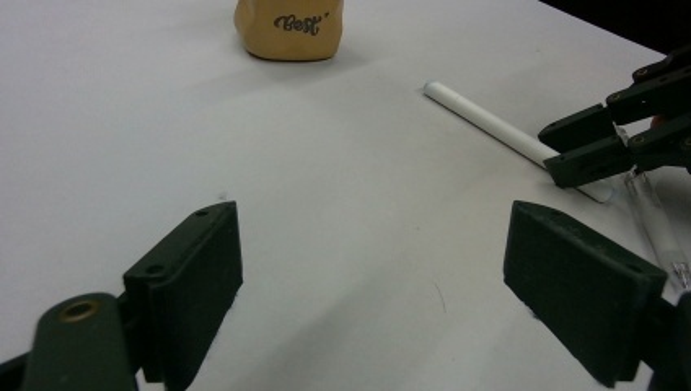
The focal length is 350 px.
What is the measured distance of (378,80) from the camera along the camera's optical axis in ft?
0.92

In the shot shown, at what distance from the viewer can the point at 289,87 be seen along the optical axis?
0.840ft

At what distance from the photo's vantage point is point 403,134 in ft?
0.79

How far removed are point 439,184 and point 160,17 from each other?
10.68 inches

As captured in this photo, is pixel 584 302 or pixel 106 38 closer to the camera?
pixel 584 302

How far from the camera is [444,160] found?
22.8 cm

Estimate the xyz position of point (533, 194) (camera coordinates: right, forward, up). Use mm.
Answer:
(119, 220, 0)

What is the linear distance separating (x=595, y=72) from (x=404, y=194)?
299 mm

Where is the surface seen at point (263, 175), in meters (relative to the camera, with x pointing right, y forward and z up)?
(-0.044, 0.195, 0.011)

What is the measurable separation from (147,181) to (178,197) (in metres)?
0.02

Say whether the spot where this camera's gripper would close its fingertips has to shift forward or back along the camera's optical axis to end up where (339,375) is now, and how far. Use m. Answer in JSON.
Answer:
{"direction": "forward", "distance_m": 0.021}

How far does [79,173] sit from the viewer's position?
0.18 m

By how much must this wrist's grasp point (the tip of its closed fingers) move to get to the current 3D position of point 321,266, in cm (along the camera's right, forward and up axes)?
(-2.1, 5.1, -2.6)

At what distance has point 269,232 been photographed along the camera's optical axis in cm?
17.1

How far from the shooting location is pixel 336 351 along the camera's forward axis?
139 mm

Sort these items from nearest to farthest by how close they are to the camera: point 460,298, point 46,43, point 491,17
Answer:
1. point 460,298
2. point 46,43
3. point 491,17

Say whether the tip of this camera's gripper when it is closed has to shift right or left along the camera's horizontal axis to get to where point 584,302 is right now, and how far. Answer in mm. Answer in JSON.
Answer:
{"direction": "right", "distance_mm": 39}

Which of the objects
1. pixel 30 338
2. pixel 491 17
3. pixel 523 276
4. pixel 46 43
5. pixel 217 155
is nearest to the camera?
pixel 523 276

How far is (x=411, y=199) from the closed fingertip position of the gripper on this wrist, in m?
0.09

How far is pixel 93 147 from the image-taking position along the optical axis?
0.621 feet

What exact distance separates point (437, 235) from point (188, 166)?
0.455 feet

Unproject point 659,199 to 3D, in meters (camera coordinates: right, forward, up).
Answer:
(0.201, 0.222, -0.003)

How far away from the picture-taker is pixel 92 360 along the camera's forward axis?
1.95 inches

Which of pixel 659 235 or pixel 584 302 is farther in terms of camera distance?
pixel 659 235

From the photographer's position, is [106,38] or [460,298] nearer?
[460,298]

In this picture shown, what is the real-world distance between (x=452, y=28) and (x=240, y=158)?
0.29m

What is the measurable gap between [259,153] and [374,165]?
0.07m
